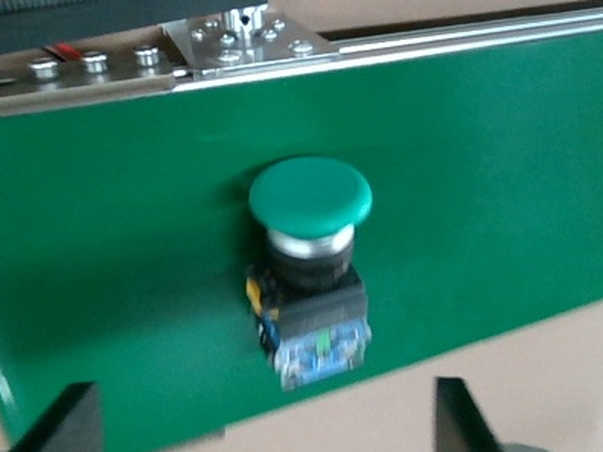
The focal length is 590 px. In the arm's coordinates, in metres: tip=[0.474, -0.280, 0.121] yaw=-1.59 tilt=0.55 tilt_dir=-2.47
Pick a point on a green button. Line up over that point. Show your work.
Green button: at (306, 265)
Where the gripper would land: (221, 280)
Offset right in the image ≈ 0.026 m
Offset up in the image ≈ 0.011 m
Image right, in the arm's axes = (cos(yaw), sin(yaw)) = (cos(-1.59), sin(-1.59)) = (-0.019, -1.000)
Image up, in the arm's axes = (-sin(yaw), cos(yaw)) = (1.000, -0.019)
Move = offset right * image right + offset up * image up = 0.026 * (-0.019, -1.000) + 0.011 * (1.000, -0.019) = (0.011, -0.026) m
Goal = tip + move = (0.474, -0.280) + (0.011, -0.026) = (0.485, -0.306) m
Distance to move = sqrt(0.011^2 + (-0.026)^2) = 0.028 m
Lined up to begin with (within 0.02 m)? 0.028 >= 0.02, so no
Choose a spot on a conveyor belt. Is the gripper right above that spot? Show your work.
Conveyor belt: at (547, 168)
Where the gripper would land: (221, 280)
Offset right in the image ≈ 0.141 m
Offset up in the image ≈ 0.015 m
Image right, in the arm's axes = (cos(yaw), sin(yaw)) = (cos(-1.59), sin(-1.59)) = (-0.019, -1.000)
Image up, in the arm's axes = (-sin(yaw), cos(yaw)) = (1.000, -0.019)
Move = offset right * image right + offset up * image up = 0.141 * (-0.019, -1.000) + 0.015 * (1.000, -0.019) = (0.012, -0.141) m
Goal = tip + move = (0.474, -0.280) + (0.012, -0.141) = (0.486, -0.421) m
Distance to move = sqrt(0.012^2 + (-0.141)^2) = 0.142 m
Lined up (within 0.02 m)? 0.142 >= 0.02, so no
